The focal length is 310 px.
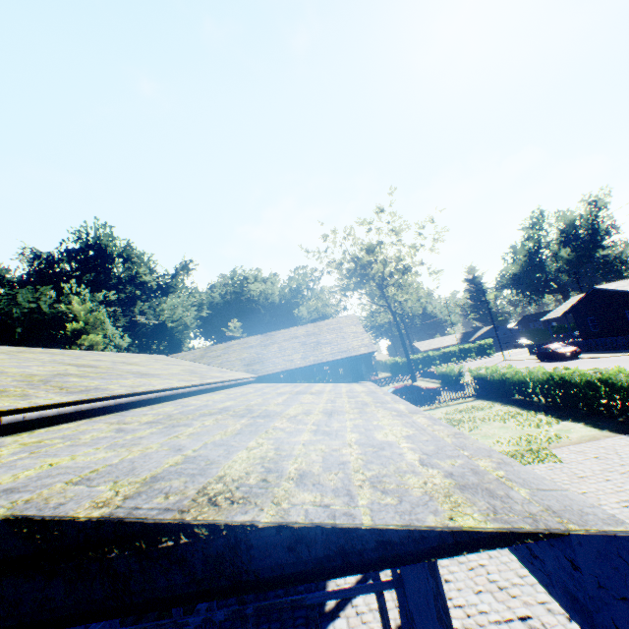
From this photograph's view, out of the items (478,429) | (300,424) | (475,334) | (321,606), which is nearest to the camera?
(300,424)

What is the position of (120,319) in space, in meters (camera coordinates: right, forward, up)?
(-25.32, 41.03, -0.71)

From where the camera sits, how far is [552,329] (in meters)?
60.4

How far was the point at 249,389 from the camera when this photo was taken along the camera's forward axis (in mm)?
8016

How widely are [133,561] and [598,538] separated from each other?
1.73m

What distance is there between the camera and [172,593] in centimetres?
120

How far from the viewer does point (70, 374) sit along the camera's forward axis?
5.29 m

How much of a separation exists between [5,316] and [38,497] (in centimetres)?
4141

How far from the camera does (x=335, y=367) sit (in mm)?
73750

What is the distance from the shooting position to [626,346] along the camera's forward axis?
106 feet

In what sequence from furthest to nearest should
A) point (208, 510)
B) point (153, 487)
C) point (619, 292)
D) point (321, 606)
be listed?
1. point (619, 292)
2. point (321, 606)
3. point (153, 487)
4. point (208, 510)

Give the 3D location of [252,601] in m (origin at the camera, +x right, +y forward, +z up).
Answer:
(-1.26, 6.37, -5.82)

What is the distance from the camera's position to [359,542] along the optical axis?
118 cm

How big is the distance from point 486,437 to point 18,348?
56.1 feet

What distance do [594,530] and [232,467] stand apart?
5.50ft

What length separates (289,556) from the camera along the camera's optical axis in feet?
3.90

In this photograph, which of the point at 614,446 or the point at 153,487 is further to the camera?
the point at 614,446

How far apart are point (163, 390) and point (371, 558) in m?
4.92

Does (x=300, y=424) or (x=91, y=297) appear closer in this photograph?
(x=300, y=424)

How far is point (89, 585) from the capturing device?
1.23 meters

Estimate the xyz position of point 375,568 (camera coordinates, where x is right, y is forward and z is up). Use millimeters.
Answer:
(226, 1159, -936)

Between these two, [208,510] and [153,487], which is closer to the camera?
[208,510]

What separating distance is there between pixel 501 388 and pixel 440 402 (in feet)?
13.3
